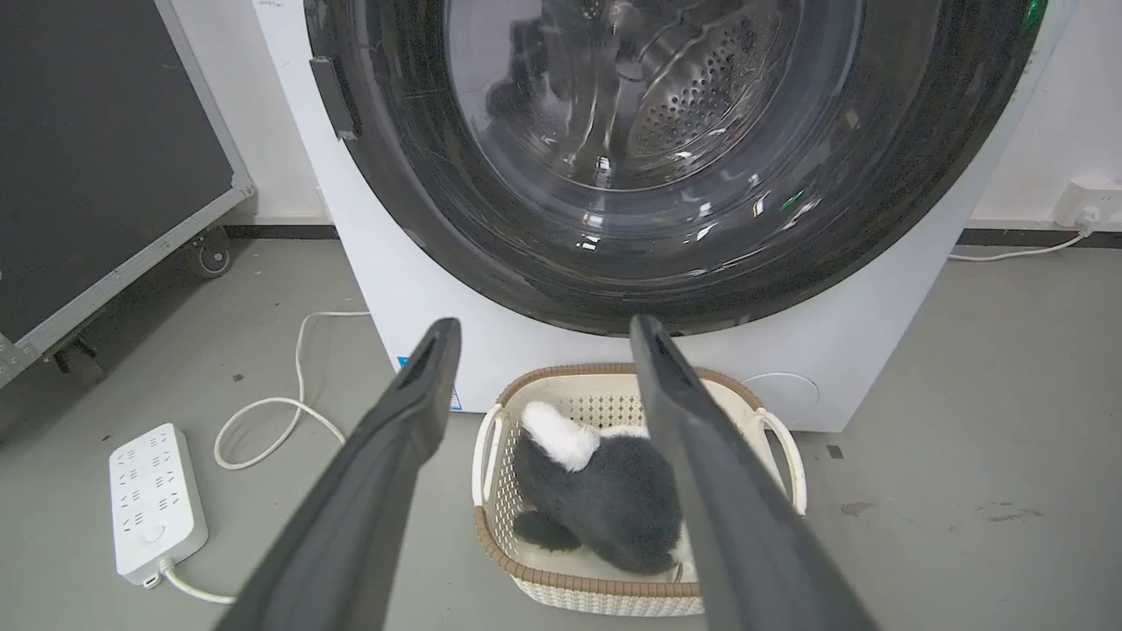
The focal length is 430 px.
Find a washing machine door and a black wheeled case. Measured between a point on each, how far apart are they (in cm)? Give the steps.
Washing machine door: pixel (438, 220), depth: about 38.4 cm
Black wheeled case: pixel (88, 131), depth: about 69.4 cm
Difference in the image plane: about 74.1 cm
Depth difference = 69.4 - 38.4 = 31.0 cm
Distance = sqrt(difference in the image plane^2 + depth difference^2) = sqrt(74.1^2 + 31.0^2) = 80.3 cm
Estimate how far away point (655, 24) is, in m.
0.330
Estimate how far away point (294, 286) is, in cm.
97.6
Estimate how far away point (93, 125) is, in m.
0.699
